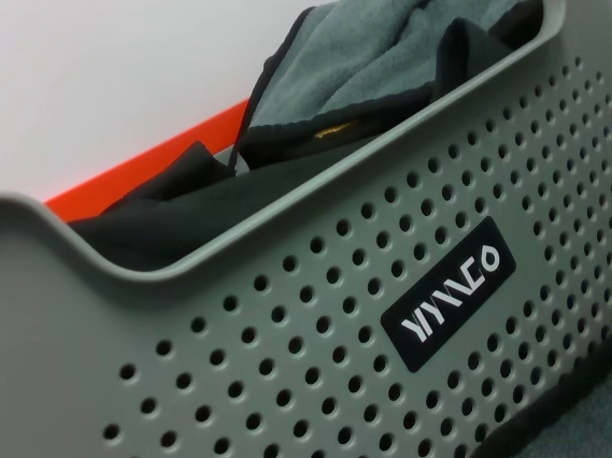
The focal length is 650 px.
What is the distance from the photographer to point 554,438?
0.711 ft

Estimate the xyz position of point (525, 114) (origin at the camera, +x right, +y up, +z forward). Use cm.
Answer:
(7.6, 4.0, 22.9)

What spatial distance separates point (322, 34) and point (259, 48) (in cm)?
14.8

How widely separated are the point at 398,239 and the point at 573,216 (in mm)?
81

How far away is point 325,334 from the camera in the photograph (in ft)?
0.602

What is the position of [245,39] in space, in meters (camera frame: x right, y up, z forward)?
(-0.044, 0.138, 0.474)

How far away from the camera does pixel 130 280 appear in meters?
0.154

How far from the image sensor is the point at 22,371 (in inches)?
5.75

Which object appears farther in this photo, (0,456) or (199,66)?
(199,66)

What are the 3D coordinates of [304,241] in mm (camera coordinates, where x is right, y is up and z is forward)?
(0, -3, 182)

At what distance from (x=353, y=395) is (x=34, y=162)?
28.2 cm

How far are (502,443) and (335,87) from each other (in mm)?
166

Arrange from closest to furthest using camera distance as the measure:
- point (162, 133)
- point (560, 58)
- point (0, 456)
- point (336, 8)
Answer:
point (0, 456), point (560, 58), point (336, 8), point (162, 133)

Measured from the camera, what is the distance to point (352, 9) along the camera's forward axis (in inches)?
13.60

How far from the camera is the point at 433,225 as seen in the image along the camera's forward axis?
205mm

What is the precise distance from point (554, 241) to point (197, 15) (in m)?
0.316

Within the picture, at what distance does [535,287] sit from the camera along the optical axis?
0.225 m

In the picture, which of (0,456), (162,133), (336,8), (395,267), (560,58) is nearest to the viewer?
(0,456)

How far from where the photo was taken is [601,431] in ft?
0.712

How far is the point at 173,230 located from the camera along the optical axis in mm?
174

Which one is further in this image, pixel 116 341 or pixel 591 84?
pixel 591 84

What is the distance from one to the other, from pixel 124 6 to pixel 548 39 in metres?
0.297

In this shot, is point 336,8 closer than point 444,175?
No
